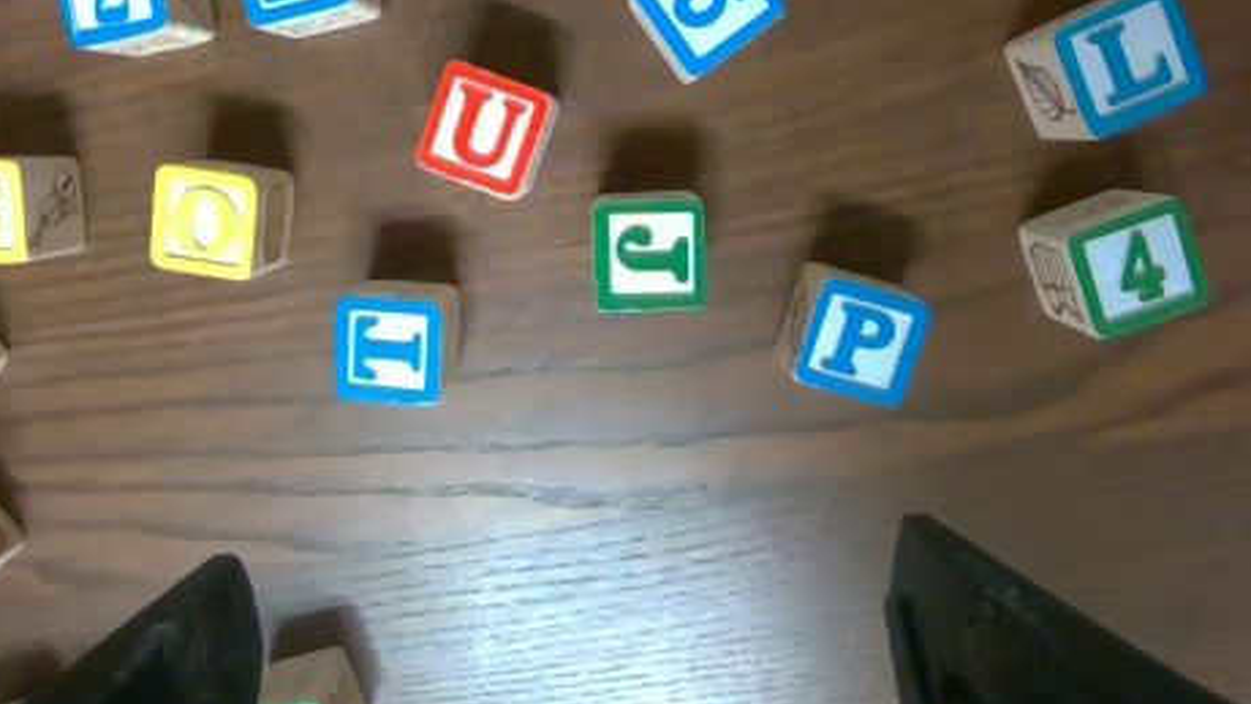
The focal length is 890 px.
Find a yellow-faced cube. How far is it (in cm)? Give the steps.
Location: (224, 205)
Opposite edges: (153, 214), (288, 225)
Size in the image = sqrt((288 - 153)**2 + (225 - 214)**2) = 135 px
Actual size ~ 3.8 cm
Distance = focal length * actual size / size in the image = 890 * 3.8 / 135 = 25.1 cm
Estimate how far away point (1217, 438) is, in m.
0.262
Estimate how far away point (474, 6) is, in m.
0.261
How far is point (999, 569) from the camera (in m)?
0.079
